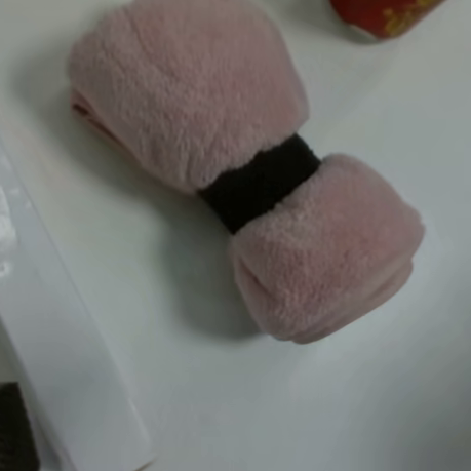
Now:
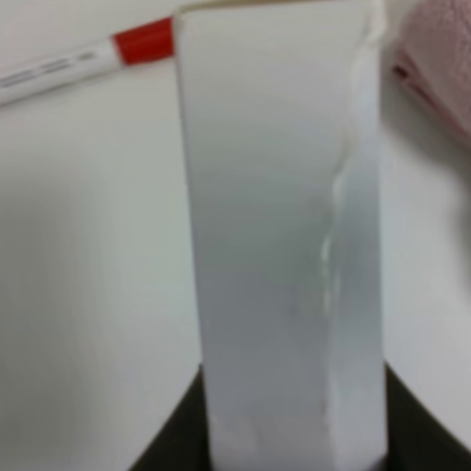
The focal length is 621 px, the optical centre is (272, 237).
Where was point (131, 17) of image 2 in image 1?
out of view
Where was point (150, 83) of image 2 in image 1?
out of view
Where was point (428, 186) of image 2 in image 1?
[129, 220]
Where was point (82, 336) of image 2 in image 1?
out of view
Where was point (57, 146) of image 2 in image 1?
out of view
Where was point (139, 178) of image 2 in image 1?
out of view
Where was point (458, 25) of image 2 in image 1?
[110, 62]
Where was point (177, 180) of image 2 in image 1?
out of view
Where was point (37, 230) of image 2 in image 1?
out of view
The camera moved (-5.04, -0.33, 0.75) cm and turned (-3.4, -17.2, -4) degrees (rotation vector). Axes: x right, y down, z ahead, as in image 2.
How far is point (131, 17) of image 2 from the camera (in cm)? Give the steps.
Match in image 1: out of view, so can't triangulate
Depth ≈ 28.5 cm
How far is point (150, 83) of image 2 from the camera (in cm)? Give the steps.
Match in image 1: out of view, so can't triangulate
Depth ≈ 29.2 cm
